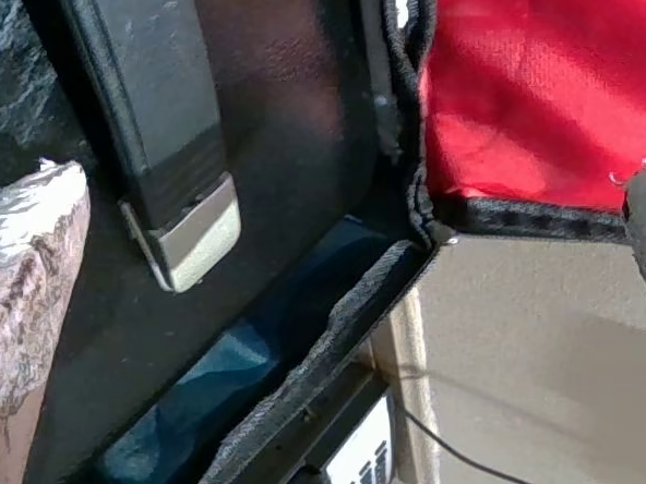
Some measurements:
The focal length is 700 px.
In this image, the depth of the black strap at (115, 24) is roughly 5.3 inches.
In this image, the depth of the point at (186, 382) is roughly 8.7 inches.
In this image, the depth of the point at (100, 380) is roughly 7.6 inches.
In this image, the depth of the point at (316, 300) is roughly 9.3 inches.
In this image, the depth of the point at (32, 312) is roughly 3.6 inches.
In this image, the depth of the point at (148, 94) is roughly 5.8 inches.
